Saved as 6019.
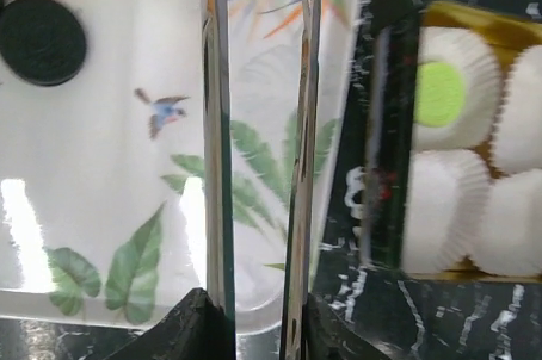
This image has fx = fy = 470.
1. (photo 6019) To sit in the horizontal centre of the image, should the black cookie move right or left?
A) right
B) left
A)
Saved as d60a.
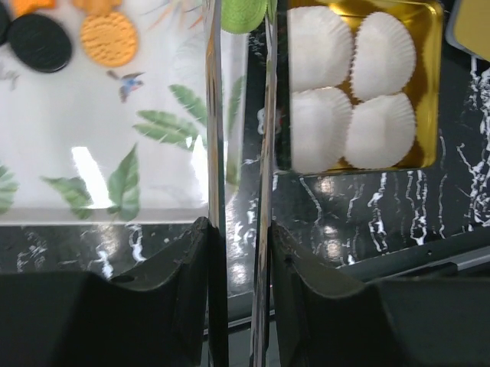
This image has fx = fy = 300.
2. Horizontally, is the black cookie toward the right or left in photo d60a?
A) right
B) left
B)
